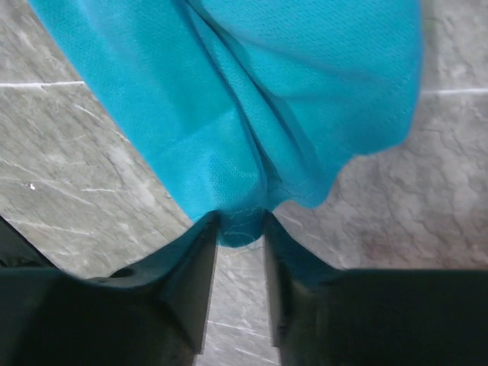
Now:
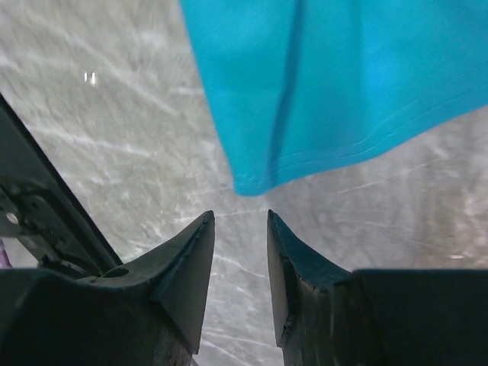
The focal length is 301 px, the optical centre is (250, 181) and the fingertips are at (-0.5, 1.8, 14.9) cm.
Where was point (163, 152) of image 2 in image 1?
[97, 232]
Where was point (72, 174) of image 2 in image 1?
[46, 249]
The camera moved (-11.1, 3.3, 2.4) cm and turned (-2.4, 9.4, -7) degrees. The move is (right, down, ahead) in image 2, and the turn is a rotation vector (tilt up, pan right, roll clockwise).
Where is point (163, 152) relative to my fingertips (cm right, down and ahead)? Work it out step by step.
Same point in image 1: (97, 232)
Lens distortion: small
With the camera's turn undone = (97, 232) rotated by (2.4, -9.4, 7) degrees = (25, 200)
Parallax in x = 25 - 163 = -138 px
Pixels from centre = 25 - 250 = -225 px
Depth = (focal length * move right - pixels from centre * move ahead) / parallax = (301 * (-11.1) - (-225) * 2.4) / (-138) = (-3341.1 - (-540)) / (-138) = -2801.1 / (-138) = 20.3 cm
Right of the camera = (x - centre x) * depth / focal length = (163 - 250) * 20.3 / 301 = -5.9 cm
Down from the camera = (y - centre y) * depth / focal length = (152 - 181) * 20.3 / 301 = -2.0 cm
Offset = (right, down, depth) - fingertips = (-5.9, -2.0, 20.3) - (-0.5, 1.8, 14.9) = (-5.4, -3.8, 5.4) cm
Between the fingers? no
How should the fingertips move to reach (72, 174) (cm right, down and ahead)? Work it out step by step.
Same point in image 1: (46, 249)
Lens distortion: small
With the camera's turn undone = (46, 249) rotated by (2.4, -9.4, 7) degrees = (-41, 213)
Parallax in x = -41 - 72 = -113 px
Pixels from centre = -41 - 250 = -291 px
Depth = (focal length * move right - pixels from centre * move ahead) / parallax = (301 * (-11.1) - (-291) * 2.4) / (-113) = (-3341.1 - (-698.4)) / (-113) = -2642.7 / (-113) = 23.4 cm
Right of the camera: about -14.0 cm
Down from the camera: about -0.6 cm
Offset = (right, down, depth) - fingertips = (-14.0, -0.6, 23.4) - (-0.5, 1.8, 14.9) = (-13.5, -2.4, 8.5) cm
Between the fingers? no
